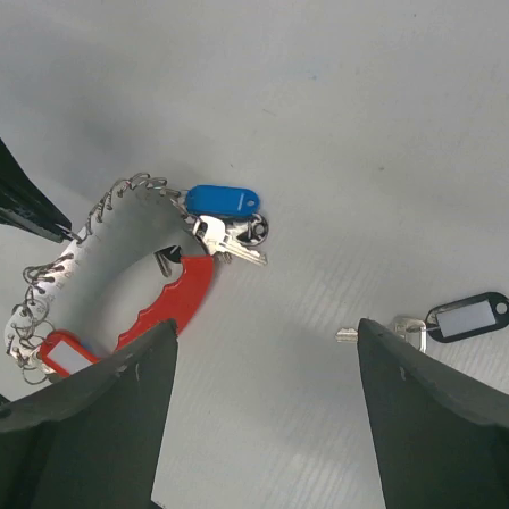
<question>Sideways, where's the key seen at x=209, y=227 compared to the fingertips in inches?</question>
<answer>1.5 left</answer>
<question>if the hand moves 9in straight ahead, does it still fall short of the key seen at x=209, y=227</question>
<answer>nope</answer>
